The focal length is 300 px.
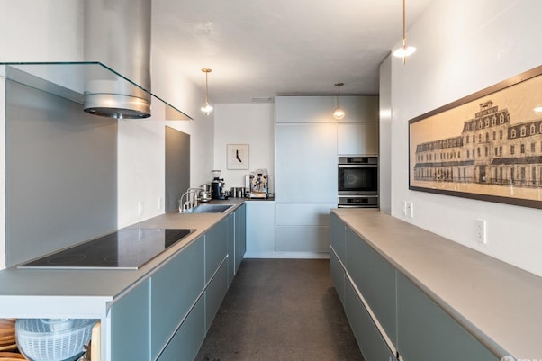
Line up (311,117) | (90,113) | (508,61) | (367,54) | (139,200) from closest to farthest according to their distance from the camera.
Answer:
(508,61) < (90,113) < (139,200) < (367,54) < (311,117)

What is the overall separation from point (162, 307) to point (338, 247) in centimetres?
197

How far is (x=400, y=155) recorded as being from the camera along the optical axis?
271 cm

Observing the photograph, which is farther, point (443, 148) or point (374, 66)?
point (374, 66)

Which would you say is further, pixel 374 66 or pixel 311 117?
pixel 311 117

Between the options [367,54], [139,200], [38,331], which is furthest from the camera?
[367,54]

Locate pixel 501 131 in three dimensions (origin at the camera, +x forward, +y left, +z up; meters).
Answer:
(1.42, -1.08, 0.23)

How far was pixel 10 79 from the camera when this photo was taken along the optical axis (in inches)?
51.2

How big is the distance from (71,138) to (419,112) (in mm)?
2354

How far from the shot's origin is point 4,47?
1.26 m

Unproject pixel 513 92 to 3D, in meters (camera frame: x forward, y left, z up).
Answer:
(1.33, -1.07, 0.39)

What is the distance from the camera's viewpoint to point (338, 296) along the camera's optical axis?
323 centimetres

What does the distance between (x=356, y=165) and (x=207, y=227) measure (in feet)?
9.38

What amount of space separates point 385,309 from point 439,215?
810 millimetres

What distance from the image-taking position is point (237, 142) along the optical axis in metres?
5.20

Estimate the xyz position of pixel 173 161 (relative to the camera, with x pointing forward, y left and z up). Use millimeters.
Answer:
(3293, 1059, 205)

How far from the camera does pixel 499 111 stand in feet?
4.68

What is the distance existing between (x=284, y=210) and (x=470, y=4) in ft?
11.1

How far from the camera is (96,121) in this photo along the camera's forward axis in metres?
1.91

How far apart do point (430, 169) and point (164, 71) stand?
257 centimetres

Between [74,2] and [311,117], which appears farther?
[311,117]

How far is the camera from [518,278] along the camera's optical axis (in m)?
1.19

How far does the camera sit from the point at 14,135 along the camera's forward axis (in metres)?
1.34
